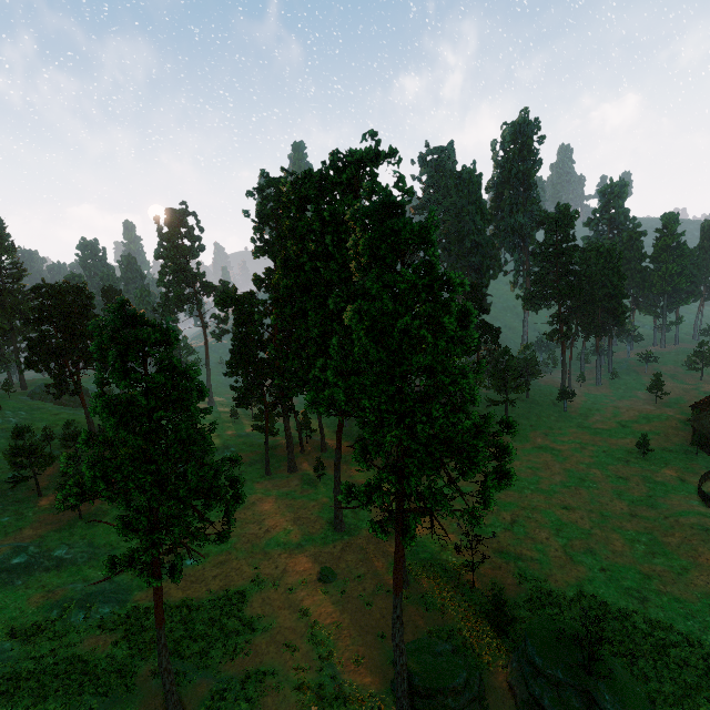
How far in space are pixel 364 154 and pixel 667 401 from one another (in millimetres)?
78527

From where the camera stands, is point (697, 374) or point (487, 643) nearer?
point (487, 643)

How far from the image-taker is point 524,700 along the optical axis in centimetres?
2166

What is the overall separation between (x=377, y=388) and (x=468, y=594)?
976 inches

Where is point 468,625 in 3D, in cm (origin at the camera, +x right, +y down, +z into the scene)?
(875, 2079, 2733)

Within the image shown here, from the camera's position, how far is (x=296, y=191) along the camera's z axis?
30.1m

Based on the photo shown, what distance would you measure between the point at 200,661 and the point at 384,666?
12.8 metres

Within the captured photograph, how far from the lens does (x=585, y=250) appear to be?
78375 millimetres

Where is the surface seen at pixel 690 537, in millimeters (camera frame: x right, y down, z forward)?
(31757, 17269, 33594)

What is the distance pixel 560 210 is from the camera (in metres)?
66.6

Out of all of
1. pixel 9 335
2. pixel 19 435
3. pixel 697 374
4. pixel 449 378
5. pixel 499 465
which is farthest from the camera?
pixel 697 374

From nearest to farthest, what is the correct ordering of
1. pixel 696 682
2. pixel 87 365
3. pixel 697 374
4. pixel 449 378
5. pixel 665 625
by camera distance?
pixel 449 378
pixel 696 682
pixel 665 625
pixel 87 365
pixel 697 374

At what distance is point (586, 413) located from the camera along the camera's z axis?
220ft

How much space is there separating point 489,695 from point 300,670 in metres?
12.4

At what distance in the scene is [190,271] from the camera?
71.2 meters

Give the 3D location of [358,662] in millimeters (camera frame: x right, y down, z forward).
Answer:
(274, 21761, 25094)

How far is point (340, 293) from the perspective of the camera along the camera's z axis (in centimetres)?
2262

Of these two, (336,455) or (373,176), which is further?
(336,455)

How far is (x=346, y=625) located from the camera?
2784 centimetres

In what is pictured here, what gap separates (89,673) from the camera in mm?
22734

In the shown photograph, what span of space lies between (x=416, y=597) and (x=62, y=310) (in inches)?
2200

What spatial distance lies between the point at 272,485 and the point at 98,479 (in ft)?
113

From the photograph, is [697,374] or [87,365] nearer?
[87,365]
